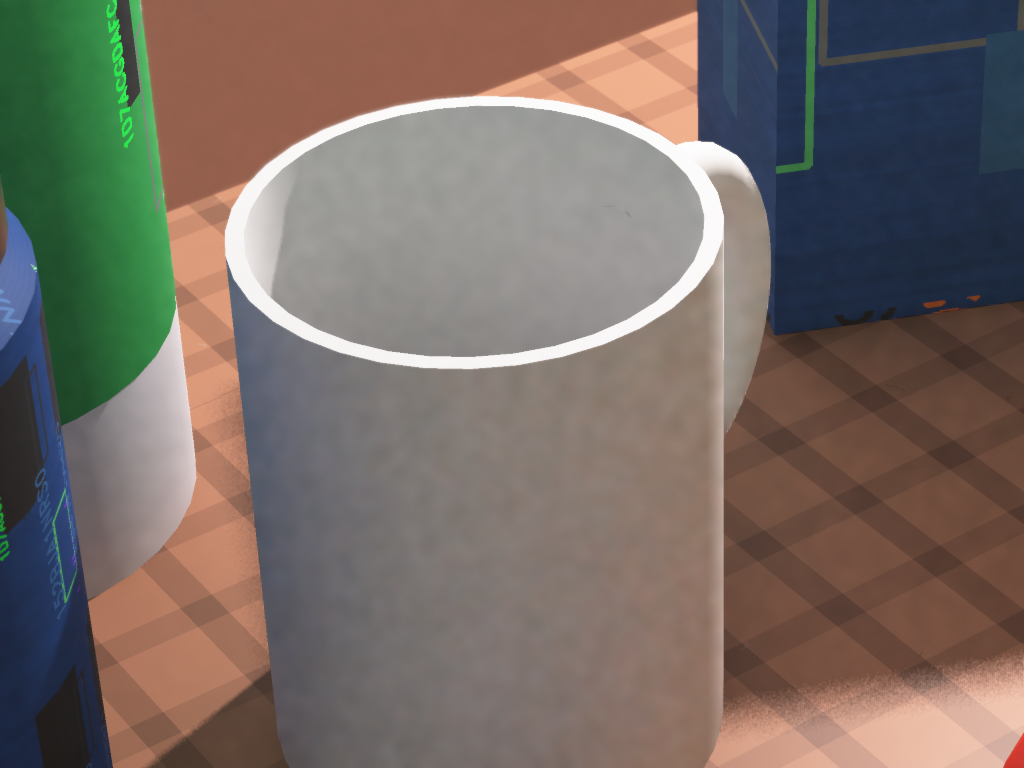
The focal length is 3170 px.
Input: How far from point (x=387, y=693) is point (x=559, y=638)? Use millimeters.
Output: 31 mm
Input: How far from the mug at (x=495, y=480) is point (x=781, y=59)? Use millimeters.
Output: 158 mm
Input: How far from point (x=888, y=653) is point (x=82, y=495)? Use millimeters.
Output: 147 mm
Input: How far from point (x=700, y=269) is point (x=720, y=285)? Use millimeters.
Output: 11 mm
Input: Tell me the distance between the camera and the mug at (x=495, y=480). Use millimeters.
Output: 479 mm
Input: Need the closer of point (x=781, y=59) and point (x=559, y=638) to the camera.
Output: point (x=559, y=638)
